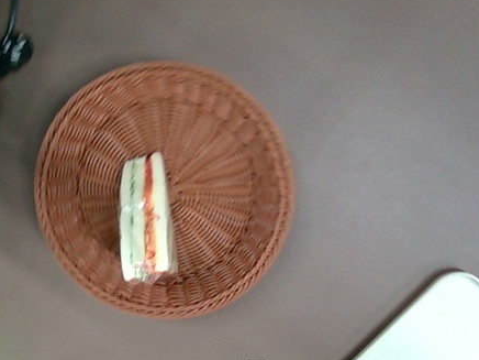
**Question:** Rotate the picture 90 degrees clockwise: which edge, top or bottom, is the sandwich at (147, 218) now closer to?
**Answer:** Top.

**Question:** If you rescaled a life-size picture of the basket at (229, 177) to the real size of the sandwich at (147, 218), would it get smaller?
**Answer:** Yes.

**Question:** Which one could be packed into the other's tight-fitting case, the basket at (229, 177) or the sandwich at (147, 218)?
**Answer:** The sandwich.

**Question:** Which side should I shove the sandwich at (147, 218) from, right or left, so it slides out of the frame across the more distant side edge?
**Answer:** Left.

